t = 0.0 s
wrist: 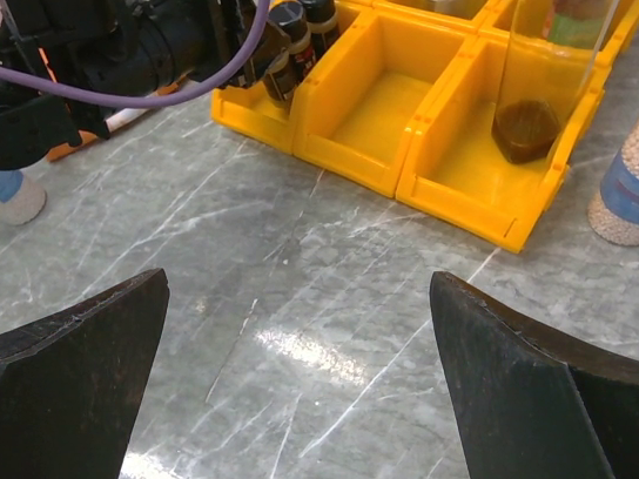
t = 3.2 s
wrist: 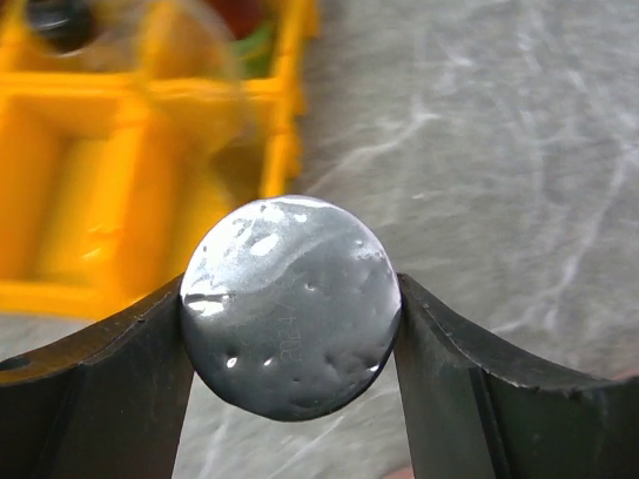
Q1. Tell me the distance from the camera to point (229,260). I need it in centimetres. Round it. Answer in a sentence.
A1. It's 12 cm away.

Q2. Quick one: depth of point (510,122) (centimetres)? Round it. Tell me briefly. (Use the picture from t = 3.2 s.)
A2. Maybe 40 cm.

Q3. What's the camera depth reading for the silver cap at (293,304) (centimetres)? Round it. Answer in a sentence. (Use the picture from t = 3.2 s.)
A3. Its depth is about 11 cm.

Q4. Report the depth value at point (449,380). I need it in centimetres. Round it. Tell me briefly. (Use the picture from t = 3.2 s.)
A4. Close to 8 cm.

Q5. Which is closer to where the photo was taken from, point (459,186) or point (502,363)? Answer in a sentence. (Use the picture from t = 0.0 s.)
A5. It's point (502,363).

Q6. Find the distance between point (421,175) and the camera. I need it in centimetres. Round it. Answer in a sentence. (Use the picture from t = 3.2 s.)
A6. It's roughly 39 cm from the lens.

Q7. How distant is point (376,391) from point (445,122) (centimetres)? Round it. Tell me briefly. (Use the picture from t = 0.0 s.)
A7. About 25 cm, straight-line.

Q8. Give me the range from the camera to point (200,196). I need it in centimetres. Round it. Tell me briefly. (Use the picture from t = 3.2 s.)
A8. Around 40 cm.

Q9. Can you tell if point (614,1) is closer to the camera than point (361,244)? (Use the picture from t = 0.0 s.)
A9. yep

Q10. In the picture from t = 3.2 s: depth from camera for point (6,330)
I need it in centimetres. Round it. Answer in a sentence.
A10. It's 39 cm away.

